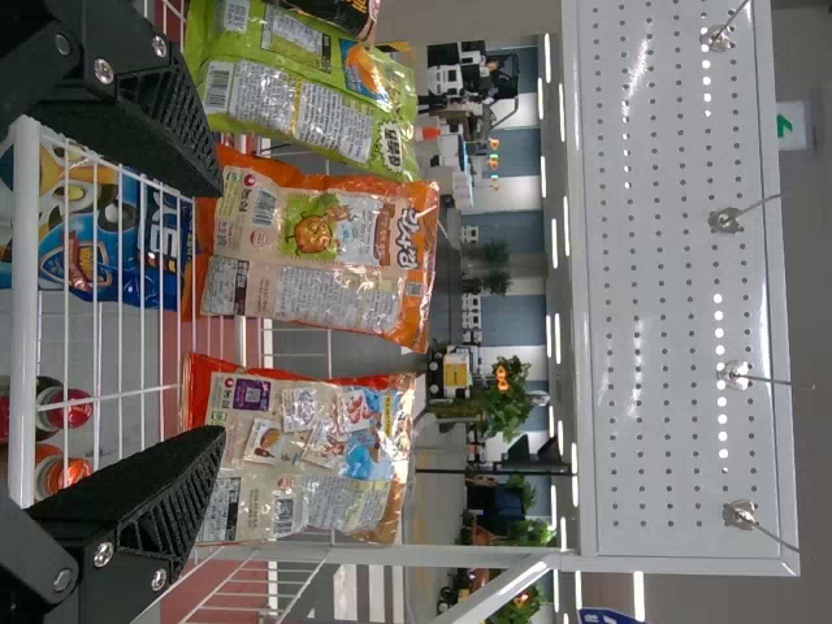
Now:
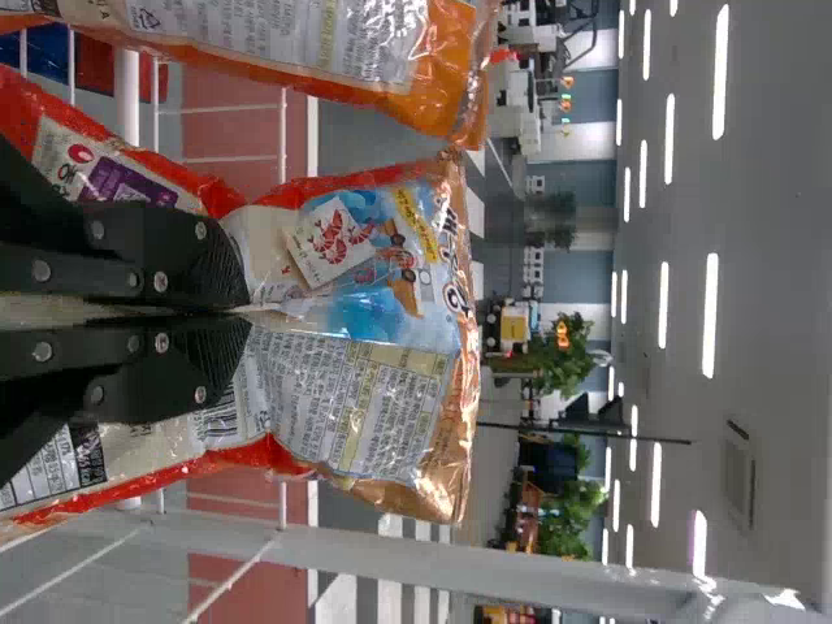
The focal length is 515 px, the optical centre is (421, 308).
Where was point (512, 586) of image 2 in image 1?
[451, 561]
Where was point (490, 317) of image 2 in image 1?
[433, 365]
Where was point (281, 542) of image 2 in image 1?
[332, 551]
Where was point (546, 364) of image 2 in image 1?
[488, 408]
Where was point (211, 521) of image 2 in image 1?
[293, 545]
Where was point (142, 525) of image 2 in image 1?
[255, 551]
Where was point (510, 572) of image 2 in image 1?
[449, 554]
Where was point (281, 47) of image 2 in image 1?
[338, 322]
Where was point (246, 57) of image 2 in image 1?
[321, 325]
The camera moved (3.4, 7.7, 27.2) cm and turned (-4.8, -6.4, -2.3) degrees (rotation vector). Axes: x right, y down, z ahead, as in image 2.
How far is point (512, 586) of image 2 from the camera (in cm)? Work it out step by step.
Match in image 1: (451, 561)
Lens distortion: small
With the camera's turn undone = (451, 561) rotated by (4.8, 6.4, 2.3) degrees = (498, 514)
Disparity in y = 514 - 586 = -72 px
Pixels from centre = 514 - 308 = 206 px
Depth = (focal length * move down - pixels from centre * move ahead) / disparity = (515 * 7.7 - 206 * 27.2) / (-72) = (3965.5 - 5603.2) / (-72) = -1637.7 / (-72) = 22.7 cm
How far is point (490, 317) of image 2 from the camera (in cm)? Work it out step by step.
Match in image 1: (433, 365)
Lens distortion: small
With the camera's turn undone = (433, 365) rotated by (4.8, 6.4, 2.3) degrees = (489, 323)
Disparity in y = 323 - 317 = 6 px, too small to triangulate
Estimated depth: about 672.5 cm
